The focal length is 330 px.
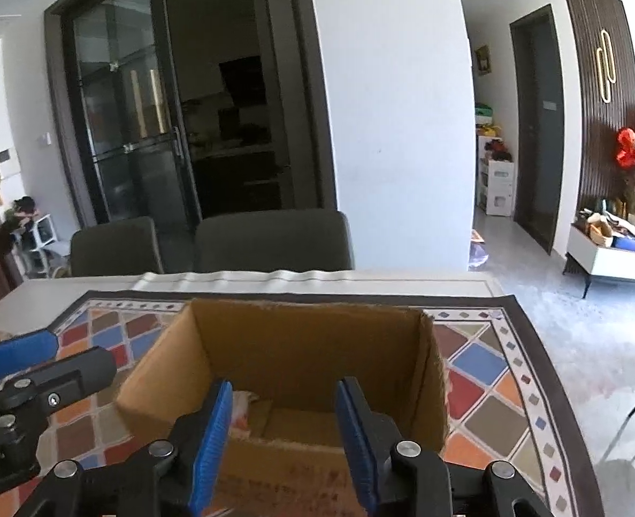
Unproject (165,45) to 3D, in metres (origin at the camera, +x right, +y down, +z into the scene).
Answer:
(-0.698, -1.080, 1.252)

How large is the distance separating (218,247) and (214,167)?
9.476 feet

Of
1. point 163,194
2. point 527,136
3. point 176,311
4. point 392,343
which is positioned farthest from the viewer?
point 527,136

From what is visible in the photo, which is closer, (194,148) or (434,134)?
(434,134)

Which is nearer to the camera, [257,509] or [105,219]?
[257,509]

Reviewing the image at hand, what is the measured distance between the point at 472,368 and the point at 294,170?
1348 millimetres

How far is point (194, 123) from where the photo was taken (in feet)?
11.052

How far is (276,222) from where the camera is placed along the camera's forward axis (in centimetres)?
72.7

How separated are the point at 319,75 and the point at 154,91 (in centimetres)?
86.0

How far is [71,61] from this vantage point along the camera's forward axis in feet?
4.217

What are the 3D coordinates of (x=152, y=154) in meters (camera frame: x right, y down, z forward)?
(-0.851, -0.579, 1.537)

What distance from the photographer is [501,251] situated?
2.426 m

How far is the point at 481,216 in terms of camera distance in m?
3.201

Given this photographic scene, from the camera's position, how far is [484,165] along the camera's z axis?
317.5 cm

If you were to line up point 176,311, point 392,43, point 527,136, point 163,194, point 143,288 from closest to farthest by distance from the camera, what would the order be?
point 176,311, point 143,288, point 392,43, point 163,194, point 527,136

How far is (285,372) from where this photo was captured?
32.5 centimetres

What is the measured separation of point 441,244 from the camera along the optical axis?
4.601 feet

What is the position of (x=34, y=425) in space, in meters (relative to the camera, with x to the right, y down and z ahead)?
(-0.090, 0.051, 0.066)

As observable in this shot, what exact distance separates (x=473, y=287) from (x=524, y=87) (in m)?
3.142

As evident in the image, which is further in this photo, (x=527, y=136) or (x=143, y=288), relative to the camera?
(x=527, y=136)

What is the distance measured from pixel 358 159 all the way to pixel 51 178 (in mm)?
1817

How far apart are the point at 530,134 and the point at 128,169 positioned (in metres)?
3.435

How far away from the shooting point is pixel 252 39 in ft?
8.962
